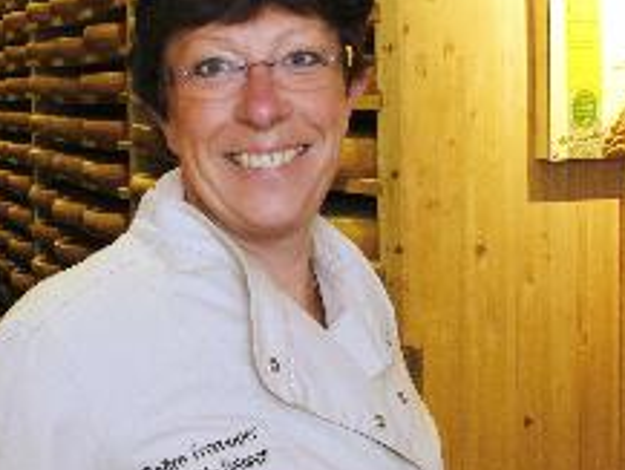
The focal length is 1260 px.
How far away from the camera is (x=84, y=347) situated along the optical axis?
1.17 metres

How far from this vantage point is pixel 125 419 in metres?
1.16

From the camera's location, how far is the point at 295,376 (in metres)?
1.25

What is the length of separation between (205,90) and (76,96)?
518cm

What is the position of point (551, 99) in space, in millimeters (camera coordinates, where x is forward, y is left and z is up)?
(2869, -547, 310)

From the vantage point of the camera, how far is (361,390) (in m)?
1.32

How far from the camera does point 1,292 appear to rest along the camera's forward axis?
8612mm

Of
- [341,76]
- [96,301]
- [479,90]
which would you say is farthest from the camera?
[479,90]

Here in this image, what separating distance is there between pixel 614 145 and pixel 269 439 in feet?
6.24

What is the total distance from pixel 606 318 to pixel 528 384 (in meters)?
0.26

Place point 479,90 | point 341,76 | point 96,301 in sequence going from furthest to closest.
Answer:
point 479,90, point 341,76, point 96,301

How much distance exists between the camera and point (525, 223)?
2973mm

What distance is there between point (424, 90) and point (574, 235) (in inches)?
20.8

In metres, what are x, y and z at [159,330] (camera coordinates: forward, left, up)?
(1.20, 0.14, -0.09)

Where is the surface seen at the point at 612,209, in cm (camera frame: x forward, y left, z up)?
(306, -73, 6)

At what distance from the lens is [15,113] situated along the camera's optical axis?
7856 mm

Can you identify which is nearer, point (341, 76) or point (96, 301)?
point (96, 301)

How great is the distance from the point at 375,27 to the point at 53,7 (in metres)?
3.87

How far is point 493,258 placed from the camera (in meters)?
2.95

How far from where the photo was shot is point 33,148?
7.17 metres

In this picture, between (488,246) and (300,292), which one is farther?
(488,246)

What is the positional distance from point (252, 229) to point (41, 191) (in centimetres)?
575

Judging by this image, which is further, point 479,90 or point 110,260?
point 479,90
